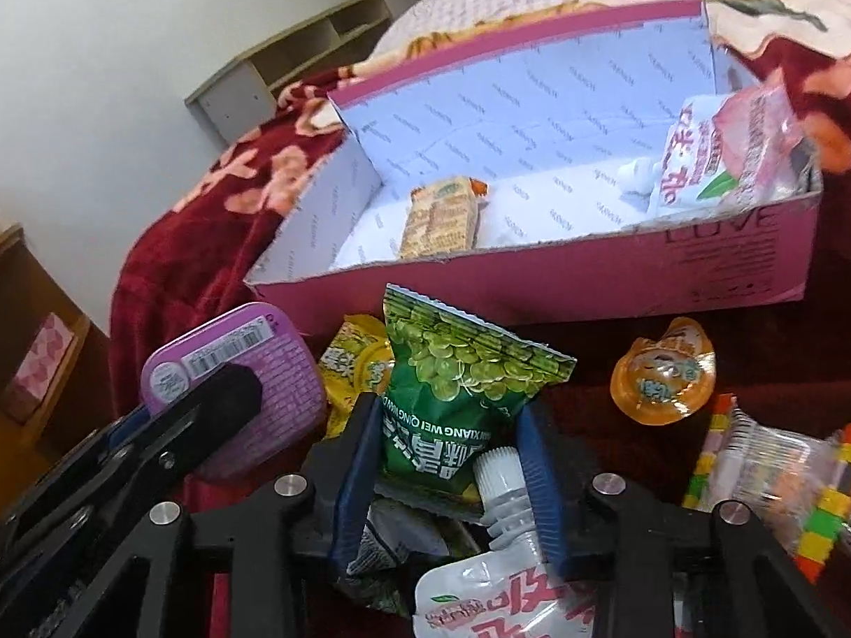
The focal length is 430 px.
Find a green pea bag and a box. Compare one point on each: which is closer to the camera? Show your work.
Green pea bag: at (461, 379), depth ≈ 10.9 cm
Box: at (539, 112), depth ≈ 27.5 cm
Compare the depths: 10.9 < 27.5
Closer: green pea bag
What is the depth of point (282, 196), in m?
0.389
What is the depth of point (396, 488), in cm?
11.3
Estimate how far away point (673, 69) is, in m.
0.218
